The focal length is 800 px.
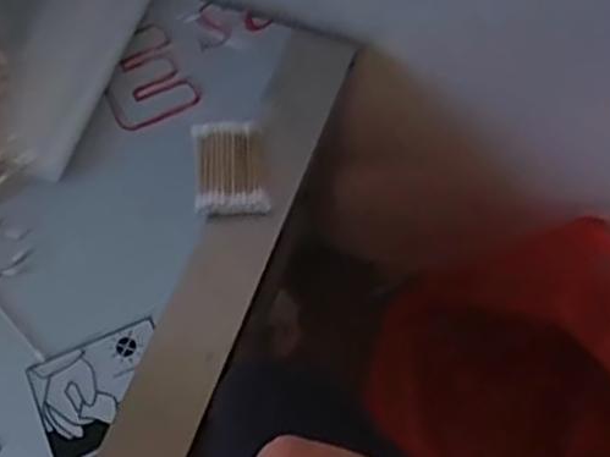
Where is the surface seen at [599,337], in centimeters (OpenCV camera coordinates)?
(30.1, 11.2, 82.3)

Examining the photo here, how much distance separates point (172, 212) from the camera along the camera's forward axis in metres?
0.600

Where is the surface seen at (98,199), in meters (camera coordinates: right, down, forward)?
(-0.158, -0.022, 0.607)

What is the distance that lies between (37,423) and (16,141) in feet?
0.704

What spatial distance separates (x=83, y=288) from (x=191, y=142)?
138 millimetres

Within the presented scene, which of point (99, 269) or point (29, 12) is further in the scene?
point (29, 12)

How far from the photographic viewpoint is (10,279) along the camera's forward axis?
0.580 meters

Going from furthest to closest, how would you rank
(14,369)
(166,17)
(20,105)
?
(166,17) → (20,105) → (14,369)

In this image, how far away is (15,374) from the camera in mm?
550

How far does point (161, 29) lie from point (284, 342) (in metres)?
0.489

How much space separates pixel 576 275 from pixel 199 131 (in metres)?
0.425

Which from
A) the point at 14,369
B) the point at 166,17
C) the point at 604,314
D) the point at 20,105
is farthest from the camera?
the point at 604,314

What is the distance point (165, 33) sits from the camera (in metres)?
0.676

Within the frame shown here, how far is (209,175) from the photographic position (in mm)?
606

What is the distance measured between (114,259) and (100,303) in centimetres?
3.5

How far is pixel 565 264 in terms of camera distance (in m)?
0.815

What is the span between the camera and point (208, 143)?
2.016 feet

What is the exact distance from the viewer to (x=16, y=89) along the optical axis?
629 mm

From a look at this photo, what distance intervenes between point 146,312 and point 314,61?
0.814ft

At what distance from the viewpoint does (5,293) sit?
575mm

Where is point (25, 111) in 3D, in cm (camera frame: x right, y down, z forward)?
(-21.8, -9.1, 61.9)

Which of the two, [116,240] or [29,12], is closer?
[116,240]
